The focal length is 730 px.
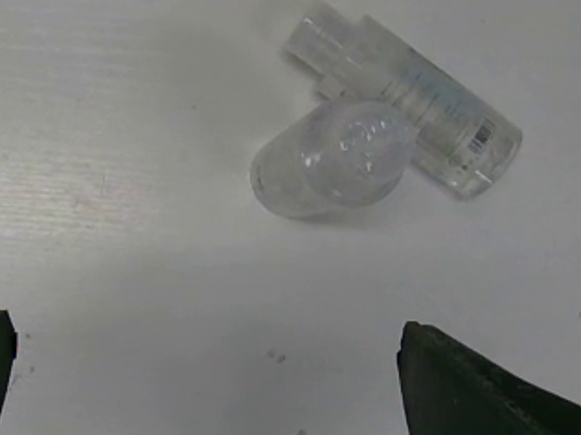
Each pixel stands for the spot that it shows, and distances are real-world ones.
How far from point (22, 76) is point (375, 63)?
159mm

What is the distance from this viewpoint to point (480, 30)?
0.380 metres

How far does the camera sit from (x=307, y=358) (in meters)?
0.350

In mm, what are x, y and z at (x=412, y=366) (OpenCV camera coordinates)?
(24, 29, 141)

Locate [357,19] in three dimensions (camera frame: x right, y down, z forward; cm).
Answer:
(3.2, -9.7, 36.4)

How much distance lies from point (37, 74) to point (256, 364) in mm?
169

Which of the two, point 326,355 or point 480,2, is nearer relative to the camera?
point 326,355

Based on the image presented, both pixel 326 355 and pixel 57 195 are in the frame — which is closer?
pixel 57 195

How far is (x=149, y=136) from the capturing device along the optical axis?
0.336 meters

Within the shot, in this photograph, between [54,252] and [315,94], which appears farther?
[315,94]

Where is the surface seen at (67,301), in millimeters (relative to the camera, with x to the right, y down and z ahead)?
(-103, 39, 323)

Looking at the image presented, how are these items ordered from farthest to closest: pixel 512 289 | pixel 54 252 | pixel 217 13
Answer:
1. pixel 512 289
2. pixel 217 13
3. pixel 54 252

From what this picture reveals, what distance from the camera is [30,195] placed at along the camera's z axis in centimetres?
32.1

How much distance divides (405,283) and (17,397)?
193 millimetres

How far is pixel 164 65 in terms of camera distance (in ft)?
1.113

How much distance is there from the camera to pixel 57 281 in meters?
0.322

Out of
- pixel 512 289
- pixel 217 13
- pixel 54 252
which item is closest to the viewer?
pixel 54 252

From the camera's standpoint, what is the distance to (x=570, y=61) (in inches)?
15.43

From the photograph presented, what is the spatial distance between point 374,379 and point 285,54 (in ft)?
0.540

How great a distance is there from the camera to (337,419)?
0.352 meters

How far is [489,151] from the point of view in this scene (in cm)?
33.6

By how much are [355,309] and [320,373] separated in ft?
0.117

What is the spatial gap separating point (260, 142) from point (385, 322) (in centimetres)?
10.8
